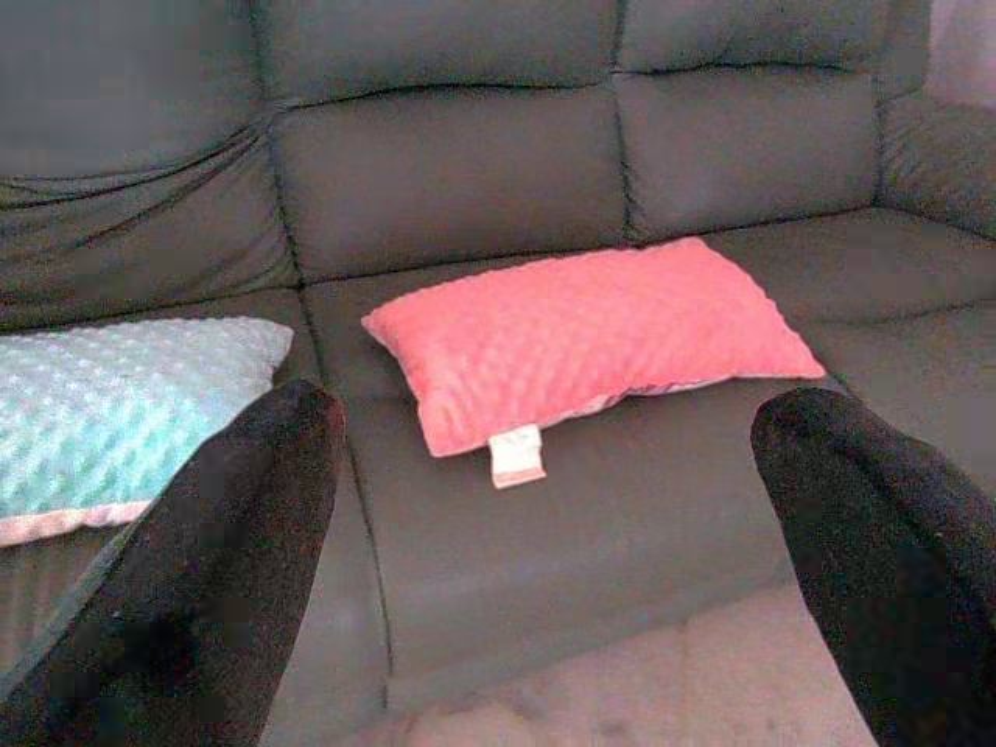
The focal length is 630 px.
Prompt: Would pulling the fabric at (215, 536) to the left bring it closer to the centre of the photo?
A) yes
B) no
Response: B

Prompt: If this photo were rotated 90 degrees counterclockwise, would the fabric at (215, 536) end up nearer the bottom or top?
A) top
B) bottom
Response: B

